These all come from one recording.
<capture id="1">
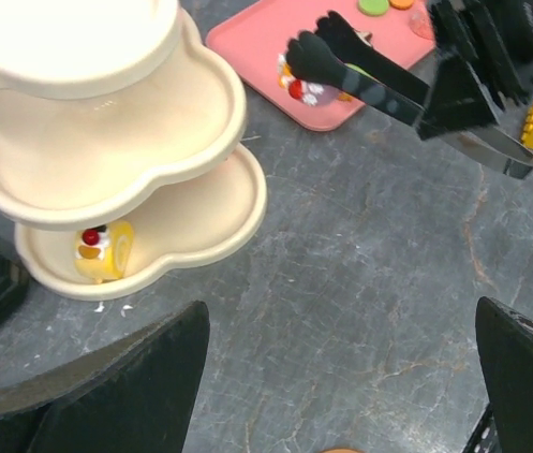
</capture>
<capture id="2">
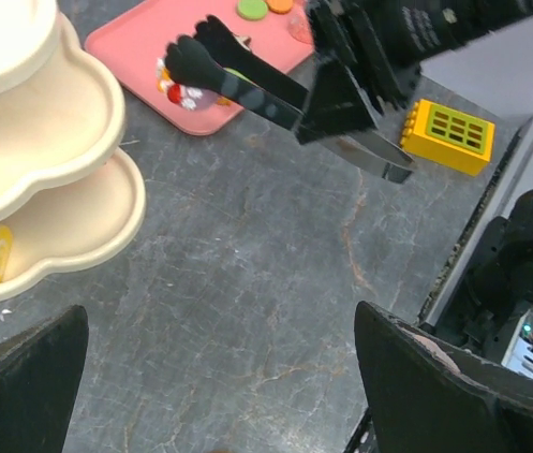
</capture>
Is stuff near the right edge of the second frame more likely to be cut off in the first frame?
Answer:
yes
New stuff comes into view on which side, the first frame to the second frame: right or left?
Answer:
right
